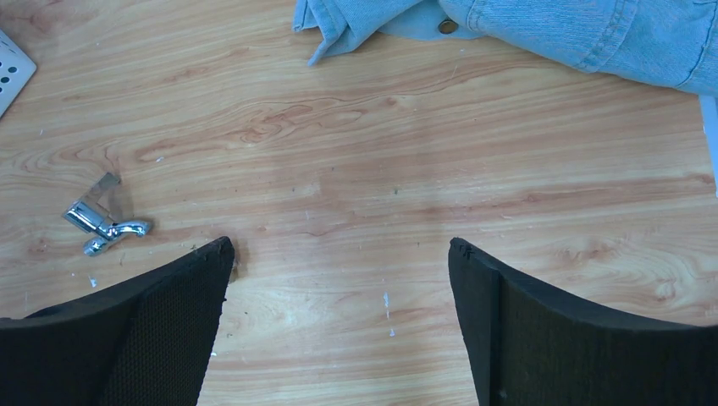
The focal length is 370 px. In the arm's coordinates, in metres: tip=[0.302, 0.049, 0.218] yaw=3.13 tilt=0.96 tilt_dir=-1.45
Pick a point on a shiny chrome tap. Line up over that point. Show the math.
Shiny chrome tap: pixel (85, 213)
Spot straight below the gripper: (387, 239)
Gap right in the picture ≈ -0.299 m
Gap up in the picture ≈ 0.024 m
Picture right, in the arm's axes = (cos(yaw), sin(yaw)) = (cos(3.13), sin(3.13)) = (-1.000, 0.012)
Picture up, in the arm's axes = (-sin(yaw), cos(yaw)) = (-0.012, -1.000)
Move = gap right × picture right + gap up × picture up = -0.299 × (-1.000, 0.012) + 0.024 × (-0.012, -1.000) = (0.299, -0.028) m
New position = tip + move = (0.302, 0.049) + (0.299, -0.028) = (0.601, 0.021) m
Distance to move = √(0.299² + (-0.028)²) = 0.300 m
Lined up before moving (within 0.02 m)? 0.300 ≥ 0.02, so no
